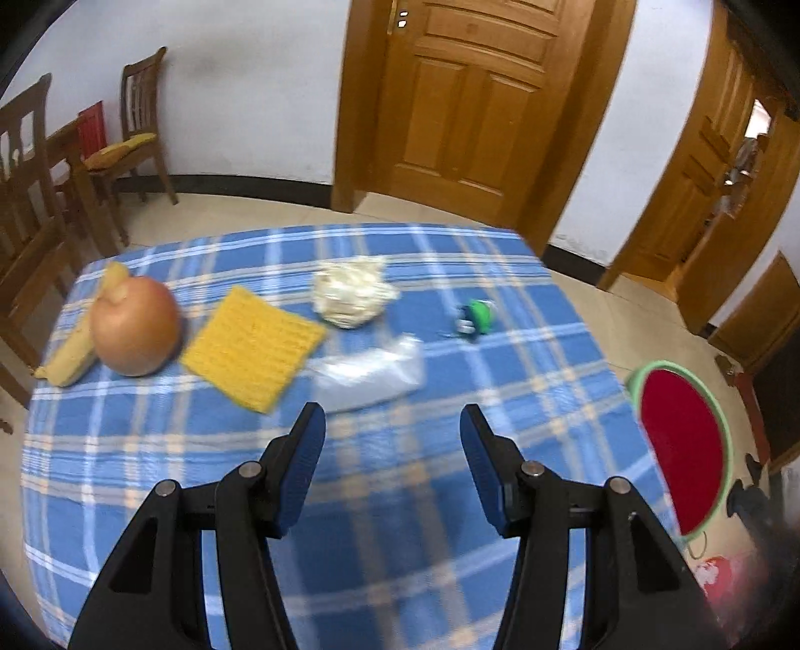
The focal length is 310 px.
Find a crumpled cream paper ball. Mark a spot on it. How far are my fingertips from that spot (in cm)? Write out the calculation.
Where the fingertips would meet: pixel (395, 411), depth ≈ 13.1 cm
Crumpled cream paper ball: pixel (353, 293), depth ≈ 20.0 cm
Ahead = object depth - fingertip depth = 20.0 - 13.1 = 6.9 cm
Right of the fingertips ≈ -2.8 cm
Down from the fingertips ≈ -6.0 cm
Straight-line distance = √(ahead² + right² + down²) = √(6.9² + (-2.8)² + (-6.0)²) = 9.6 cm
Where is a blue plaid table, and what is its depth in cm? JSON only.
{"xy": [350, 475], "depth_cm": 16.3}
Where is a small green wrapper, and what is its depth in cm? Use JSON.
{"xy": [475, 315], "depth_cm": 23.3}
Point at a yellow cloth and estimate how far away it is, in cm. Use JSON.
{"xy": [253, 345], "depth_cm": 19.1}
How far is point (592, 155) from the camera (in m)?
0.852
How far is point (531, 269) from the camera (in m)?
0.321
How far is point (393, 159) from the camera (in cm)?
130.6
